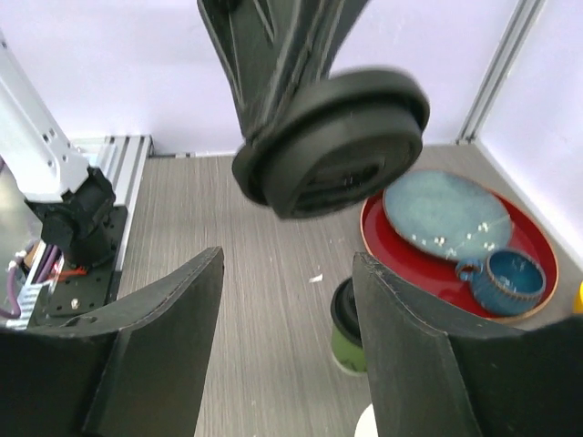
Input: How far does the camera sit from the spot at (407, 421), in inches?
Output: around 3 inches
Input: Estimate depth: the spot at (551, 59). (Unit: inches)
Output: around 25 inches
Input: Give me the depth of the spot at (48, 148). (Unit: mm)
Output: around 374 millimeters
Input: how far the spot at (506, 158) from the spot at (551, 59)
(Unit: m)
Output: around 0.20 meters
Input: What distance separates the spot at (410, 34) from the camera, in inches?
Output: around 26 inches
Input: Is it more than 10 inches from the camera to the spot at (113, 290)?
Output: yes
